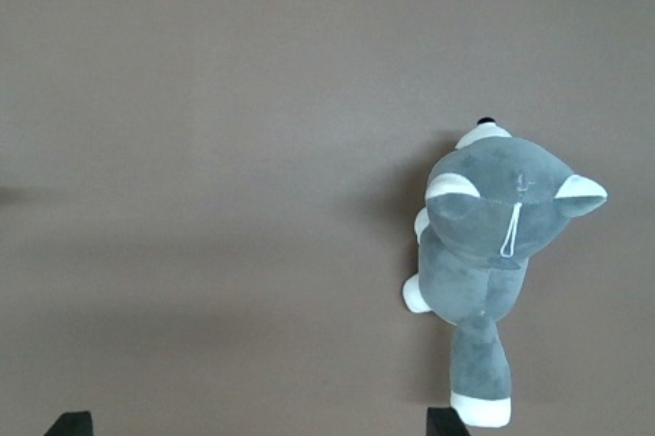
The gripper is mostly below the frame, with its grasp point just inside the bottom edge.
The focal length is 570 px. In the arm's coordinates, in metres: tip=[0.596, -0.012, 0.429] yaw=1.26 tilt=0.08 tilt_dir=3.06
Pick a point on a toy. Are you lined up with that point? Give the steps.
Toy: pixel (504, 196)
Spot straight below the gripper: (291, 252)
Gap right in the image ~ 0.168 m
Gap up in the image ~ 0.058 m
Image right, in the arm's axes = (cos(yaw), sin(yaw)) = (cos(1.26), sin(1.26)) = (0.306, 0.952)
Image up, in the arm's axes = (-sin(yaw), cos(yaw)) = (-0.952, 0.306)
Move = gap right * image right + gap up * image up = 0.168 * (0.306, 0.952) + 0.058 * (-0.952, 0.306) = (-0.004, 0.178) m
New position = tip + move = (0.596, -0.012) + (-0.004, 0.178) = (0.592, 0.166) m
Distance to move = sqrt((-0.004)**2 + 0.178**2) = 0.178 m
Lined up (within 0.02 m)? 0.178 >= 0.02, so no
